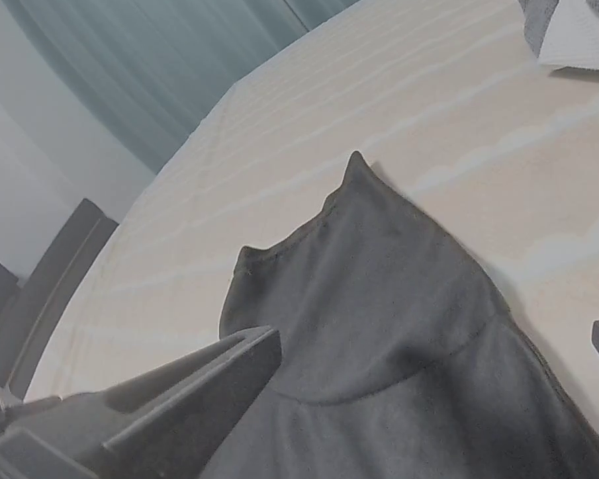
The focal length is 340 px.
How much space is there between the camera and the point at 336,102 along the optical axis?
1.291 ft

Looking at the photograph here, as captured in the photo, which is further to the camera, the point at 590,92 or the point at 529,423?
the point at 590,92

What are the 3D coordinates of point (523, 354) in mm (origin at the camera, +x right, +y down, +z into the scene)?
(69, 42, 96)

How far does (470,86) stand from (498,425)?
0.746 ft

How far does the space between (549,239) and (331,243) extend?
0.135 meters

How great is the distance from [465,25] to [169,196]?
2.052ft

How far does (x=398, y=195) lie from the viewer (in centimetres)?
19.3

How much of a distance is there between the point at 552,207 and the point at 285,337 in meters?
0.158

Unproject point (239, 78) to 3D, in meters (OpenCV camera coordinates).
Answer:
(-0.339, -0.777, 1.655)

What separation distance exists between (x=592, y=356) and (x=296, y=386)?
0.135m

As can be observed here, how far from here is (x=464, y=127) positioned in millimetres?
197

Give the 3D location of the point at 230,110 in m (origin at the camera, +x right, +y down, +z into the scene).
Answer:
(-0.207, -0.343, 0.942)

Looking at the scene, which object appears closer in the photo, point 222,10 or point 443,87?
point 443,87

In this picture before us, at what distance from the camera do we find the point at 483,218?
150mm

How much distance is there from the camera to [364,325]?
0.536 feet

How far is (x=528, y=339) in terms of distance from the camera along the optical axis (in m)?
0.105

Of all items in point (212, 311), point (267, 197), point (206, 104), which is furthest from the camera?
point (206, 104)

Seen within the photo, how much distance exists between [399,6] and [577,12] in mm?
528

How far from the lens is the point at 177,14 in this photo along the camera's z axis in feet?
4.835

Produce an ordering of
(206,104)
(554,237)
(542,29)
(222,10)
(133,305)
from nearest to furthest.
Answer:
(554,237), (542,29), (133,305), (222,10), (206,104)

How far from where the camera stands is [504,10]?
0.251 m

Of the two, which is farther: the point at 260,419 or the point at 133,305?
the point at 133,305

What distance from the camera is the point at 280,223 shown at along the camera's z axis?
0.298 m
